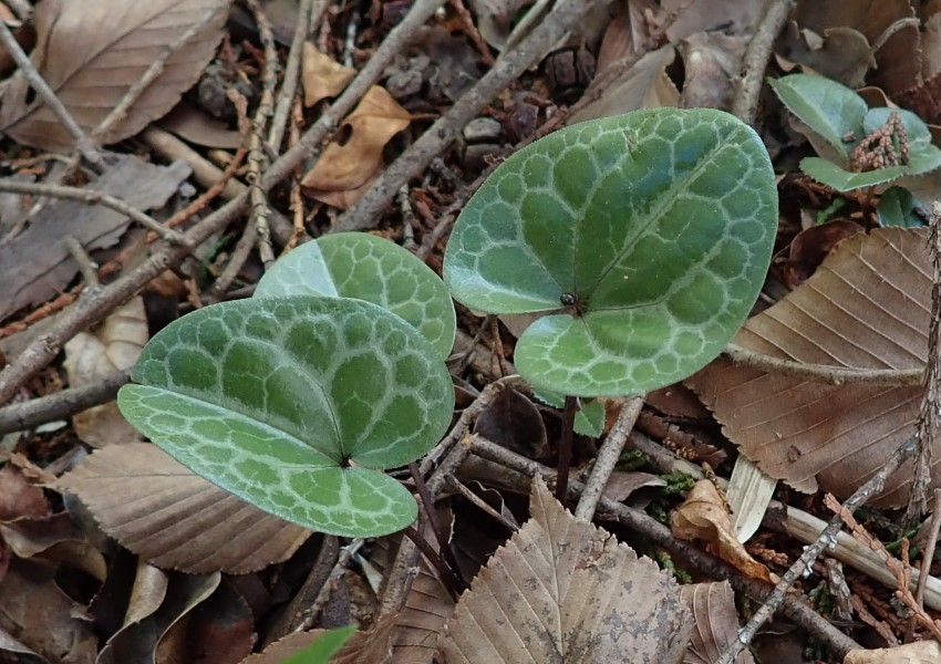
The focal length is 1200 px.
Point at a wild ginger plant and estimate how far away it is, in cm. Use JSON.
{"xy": [620, 248], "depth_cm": 23.5}
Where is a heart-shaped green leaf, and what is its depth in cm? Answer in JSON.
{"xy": [297, 406], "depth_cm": 23.5}
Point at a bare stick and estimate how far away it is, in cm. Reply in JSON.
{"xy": [674, 548], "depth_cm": 27.6}
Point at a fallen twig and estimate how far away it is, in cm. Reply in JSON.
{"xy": [821, 370], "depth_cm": 28.5}
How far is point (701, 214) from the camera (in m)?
0.23
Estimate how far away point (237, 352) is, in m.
0.23
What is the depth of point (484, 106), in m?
0.34
